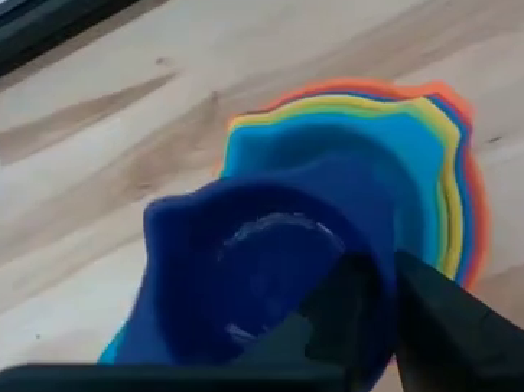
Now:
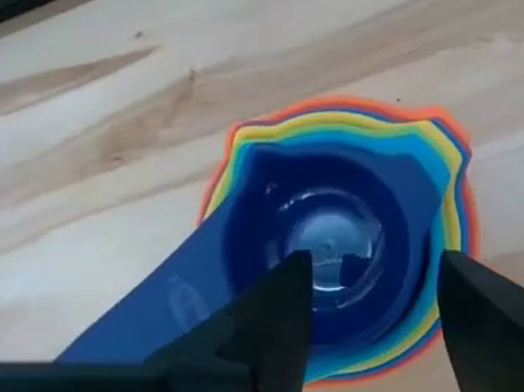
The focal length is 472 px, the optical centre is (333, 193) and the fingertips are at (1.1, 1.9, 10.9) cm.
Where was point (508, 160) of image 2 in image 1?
out of view
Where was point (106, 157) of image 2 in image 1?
[135, 186]
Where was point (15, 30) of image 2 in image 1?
[40, 69]
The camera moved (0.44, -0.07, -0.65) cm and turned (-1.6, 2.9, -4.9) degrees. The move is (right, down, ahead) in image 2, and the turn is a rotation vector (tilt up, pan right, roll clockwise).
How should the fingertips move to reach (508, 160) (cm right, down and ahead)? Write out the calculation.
In image 1: out of view, so can't triangulate
Depth ≈ 19.2 cm
Right of the camera = (x − centre x) × depth ÷ focal length = (508 − 333) × 19.2 ÷ 472 = 7.1 cm
Down from the camera = (y − centre y) × depth ÷ focal length = (160 − 193) × 19.2 ÷ 472 = -1.3 cm
From the fingertips = (right, down, depth) − fingertips = (7.1, -1.3, 19.2) − (1.1, 1.9, 10.9) = (6.0, -3.2, 8.3) cm
Between the fingers? no
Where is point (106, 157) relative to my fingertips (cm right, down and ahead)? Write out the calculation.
In image 1: (135, 186)
Lens distortion: small
With the camera's turn undone = (135, 186) rotated by (1.6, -2.9, 4.9) degrees = (108, 154)
Shift in y = 154 − 157 = -3 px, too small to triangulate
Depth ≈ 22.3 cm
Right of the camera = (x − centre x) × depth ÷ focal length = (106 − 333) × 22.3 ÷ 472 = -10.7 cm
Down from the camera = (y − centre y) × depth ÷ focal length = (157 − 193) × 22.3 ÷ 472 = -1.7 cm
From the fingertips = (right, down, depth) − fingertips = (-10.7, -1.7, 22.3) − (1.1, 1.9, 10.9) = (-11.8, -3.6, 11.4) cm
Between the fingers? no
